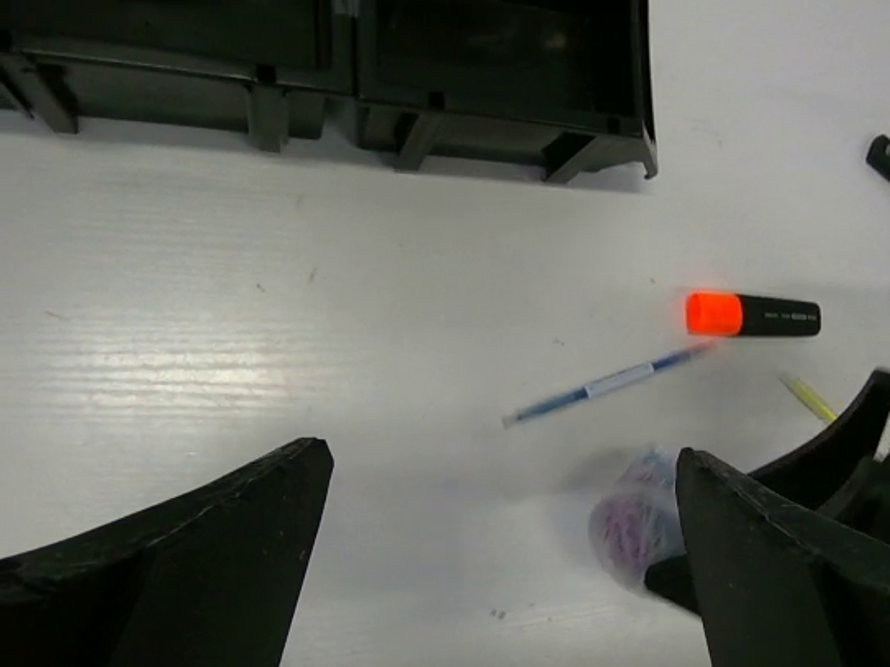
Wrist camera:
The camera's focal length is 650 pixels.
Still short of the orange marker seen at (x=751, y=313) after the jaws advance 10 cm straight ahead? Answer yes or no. Yes
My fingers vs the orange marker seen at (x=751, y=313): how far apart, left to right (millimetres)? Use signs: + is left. -152
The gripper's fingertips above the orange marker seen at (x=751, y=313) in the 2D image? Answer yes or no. No
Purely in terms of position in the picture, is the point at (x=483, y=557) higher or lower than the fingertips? Lower
